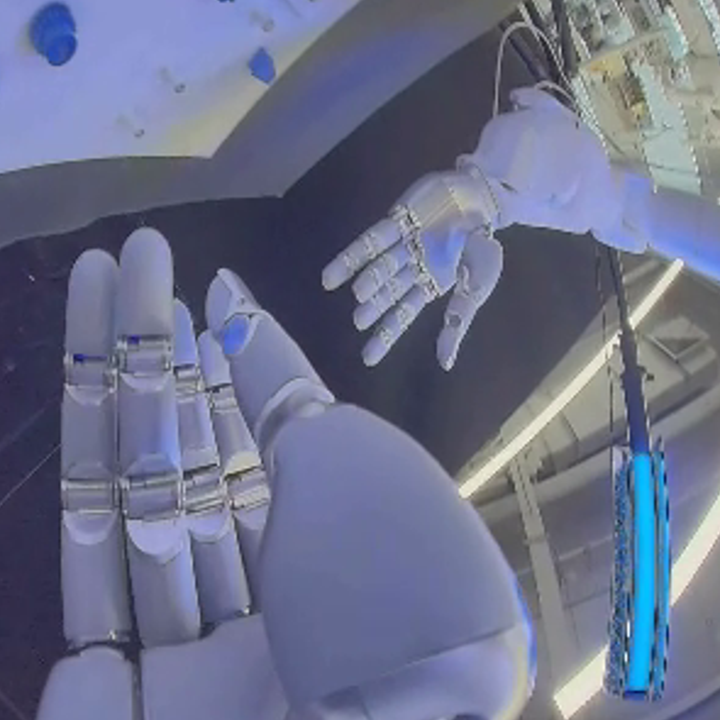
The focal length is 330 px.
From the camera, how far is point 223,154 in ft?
0.917

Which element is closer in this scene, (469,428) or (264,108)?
(264,108)

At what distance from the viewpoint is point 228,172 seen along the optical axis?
329 millimetres

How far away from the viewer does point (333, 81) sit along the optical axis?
29.2cm

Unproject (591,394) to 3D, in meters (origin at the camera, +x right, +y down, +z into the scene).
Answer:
(2.283, 0.198, 2.834)

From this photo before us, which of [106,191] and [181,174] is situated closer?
[106,191]

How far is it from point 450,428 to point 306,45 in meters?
1.291

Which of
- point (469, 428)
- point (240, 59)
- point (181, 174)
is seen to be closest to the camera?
point (240, 59)

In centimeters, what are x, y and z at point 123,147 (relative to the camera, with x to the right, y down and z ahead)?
(-14.0, -11.2, 15.6)

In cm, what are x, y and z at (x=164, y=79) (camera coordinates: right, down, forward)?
(-9.9, -12.8, 13.7)

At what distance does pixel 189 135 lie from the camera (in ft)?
0.676

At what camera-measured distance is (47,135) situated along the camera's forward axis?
97 mm

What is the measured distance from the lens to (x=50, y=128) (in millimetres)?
95

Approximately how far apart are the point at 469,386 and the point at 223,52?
1.295 metres

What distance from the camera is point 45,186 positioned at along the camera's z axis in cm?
11.9

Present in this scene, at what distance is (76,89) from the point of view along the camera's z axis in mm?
94

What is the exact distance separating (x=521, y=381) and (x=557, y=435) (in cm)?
238.7

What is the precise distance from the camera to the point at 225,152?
0.281 metres

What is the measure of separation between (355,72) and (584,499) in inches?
131.24

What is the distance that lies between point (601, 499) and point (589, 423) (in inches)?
27.18

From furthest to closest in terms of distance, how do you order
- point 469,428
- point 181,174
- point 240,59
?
point 469,428 > point 181,174 > point 240,59

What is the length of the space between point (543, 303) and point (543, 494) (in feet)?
7.320
